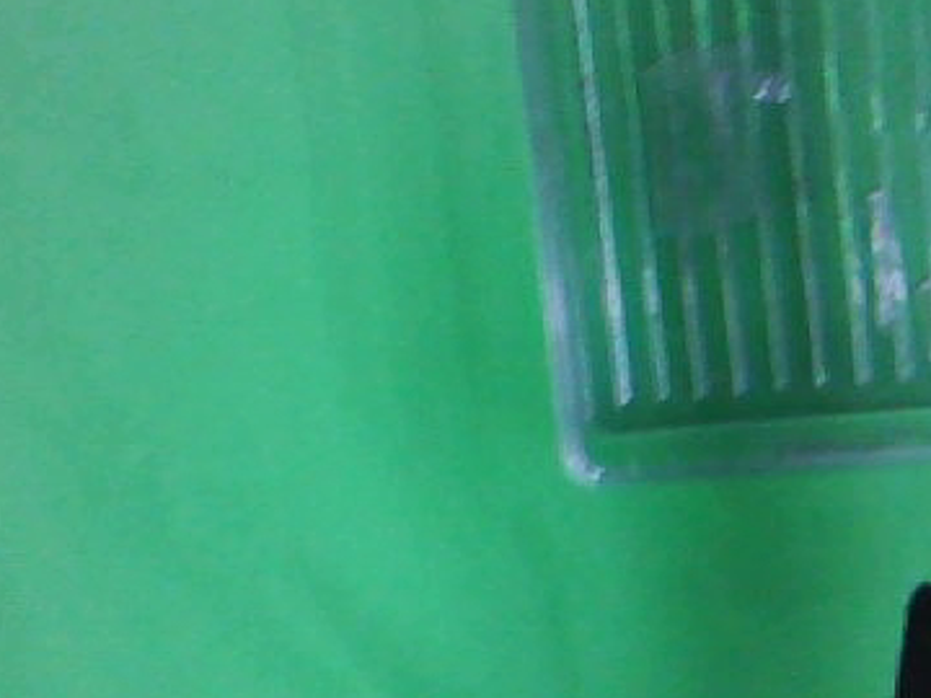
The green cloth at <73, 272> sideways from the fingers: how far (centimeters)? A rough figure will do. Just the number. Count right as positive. -10
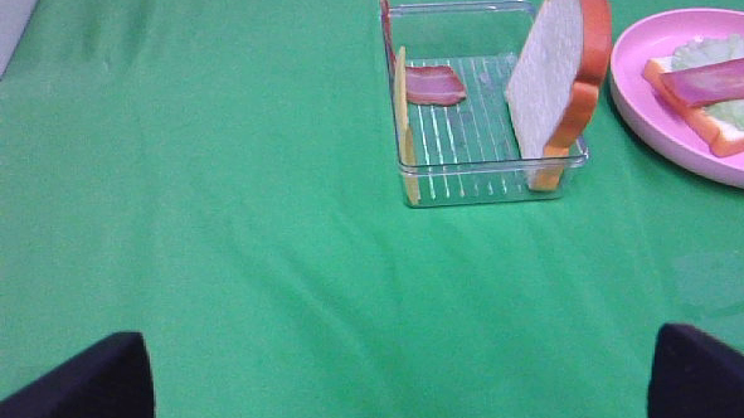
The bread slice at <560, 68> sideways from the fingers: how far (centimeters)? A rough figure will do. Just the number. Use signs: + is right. +11
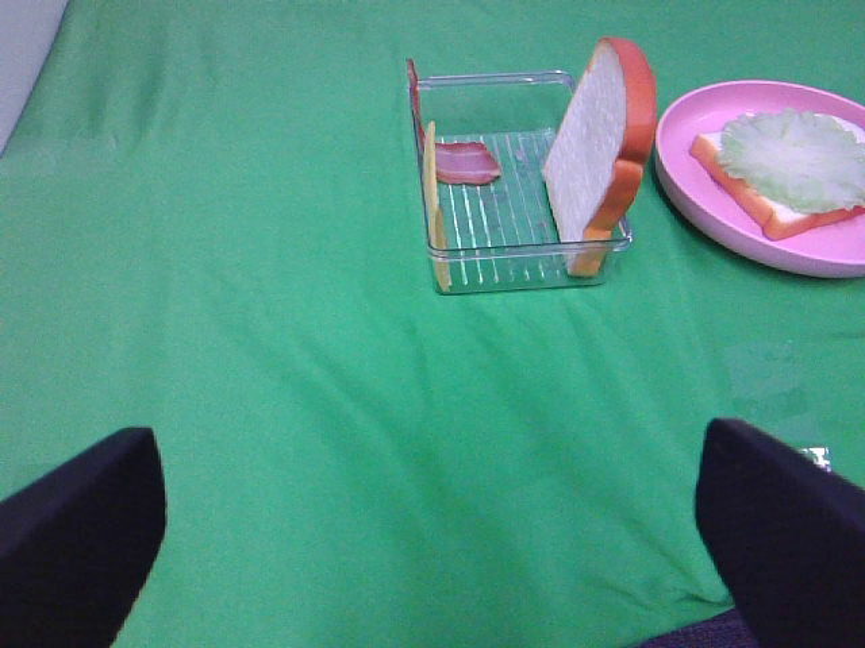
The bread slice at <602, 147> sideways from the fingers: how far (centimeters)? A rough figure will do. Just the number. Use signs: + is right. +11
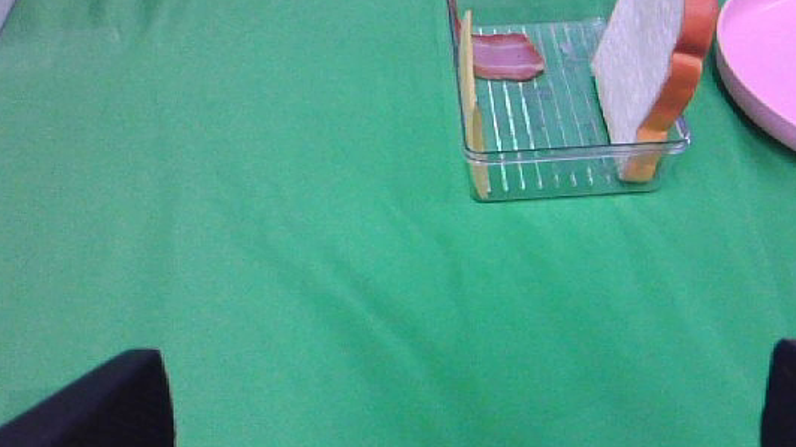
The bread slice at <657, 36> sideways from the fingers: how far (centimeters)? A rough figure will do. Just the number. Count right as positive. +11
